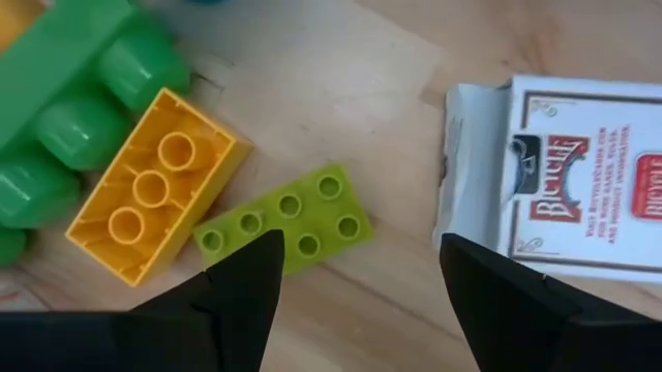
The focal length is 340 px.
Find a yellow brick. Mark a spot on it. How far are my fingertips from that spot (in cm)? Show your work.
Where the fingertips would meet: at (363, 244), depth: about 10.9 cm
Yellow brick: at (155, 183), depth: about 12.0 cm
Ahead = object depth - fingertip depth = 12.0 - 10.9 = 1.1 cm
Right of the fingertips: about -7.3 cm
Down from the fingertips: about -2.0 cm
Straight-line distance = sqrt(ahead^2 + right^2 + down^2) = sqrt(1.1^2 + (-7.3)^2 + (-2.0)^2) = 7.6 cm
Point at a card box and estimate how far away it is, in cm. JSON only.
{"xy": [579, 186], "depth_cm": 11.2}
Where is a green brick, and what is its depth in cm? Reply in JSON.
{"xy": [71, 103], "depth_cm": 11.4}
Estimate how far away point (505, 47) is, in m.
0.13
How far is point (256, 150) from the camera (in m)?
0.14
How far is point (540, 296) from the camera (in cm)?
6.4
